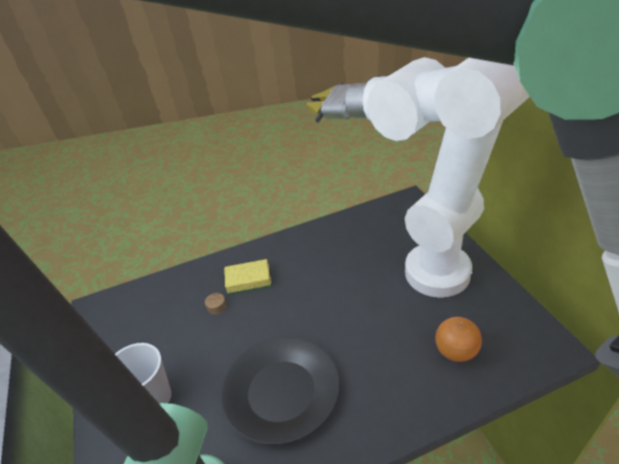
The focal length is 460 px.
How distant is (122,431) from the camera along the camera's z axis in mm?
472

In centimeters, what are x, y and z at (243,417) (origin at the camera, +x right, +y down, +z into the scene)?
(-10.7, 30.2, 74.1)

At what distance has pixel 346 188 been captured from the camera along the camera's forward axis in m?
2.703

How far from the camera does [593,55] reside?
0.221 metres

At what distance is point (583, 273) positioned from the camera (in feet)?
2.926

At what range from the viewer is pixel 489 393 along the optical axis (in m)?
0.736

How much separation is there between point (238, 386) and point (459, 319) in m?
0.396

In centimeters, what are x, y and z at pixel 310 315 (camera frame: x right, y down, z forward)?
(0.4, 16.5, 90.2)

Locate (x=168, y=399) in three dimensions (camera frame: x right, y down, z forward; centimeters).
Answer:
(-24.1, 28.9, 78.9)

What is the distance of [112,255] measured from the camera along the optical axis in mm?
2470

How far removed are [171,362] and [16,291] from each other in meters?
0.531

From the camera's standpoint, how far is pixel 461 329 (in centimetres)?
75.5

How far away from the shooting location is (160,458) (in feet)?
1.698

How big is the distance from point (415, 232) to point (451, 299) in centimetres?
16.3

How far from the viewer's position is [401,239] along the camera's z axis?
1.041m
